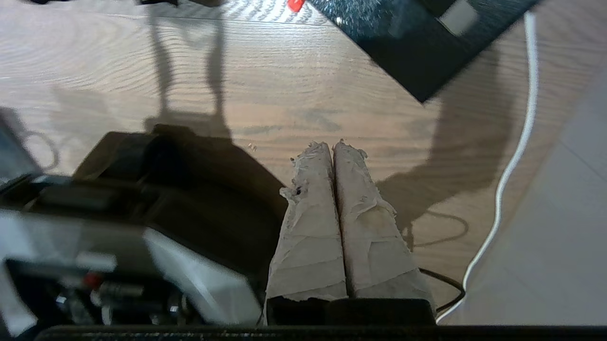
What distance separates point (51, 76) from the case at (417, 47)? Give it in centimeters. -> 62.4 centimetres
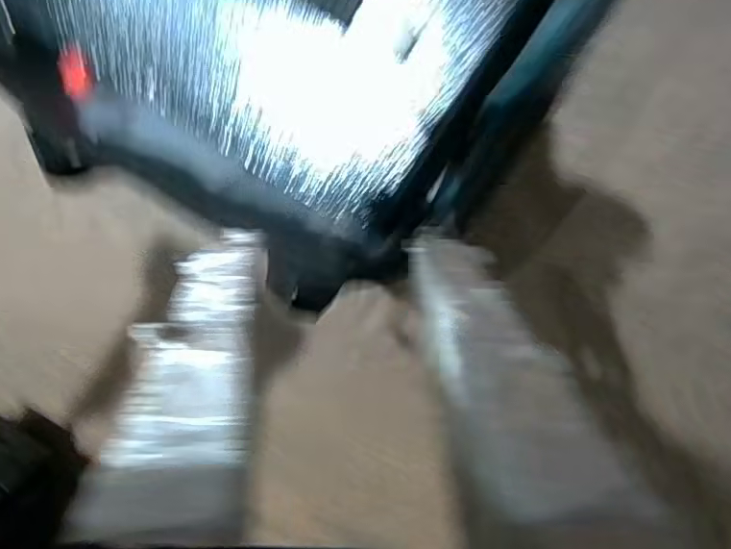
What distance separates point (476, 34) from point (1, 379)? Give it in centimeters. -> 47.3 centimetres
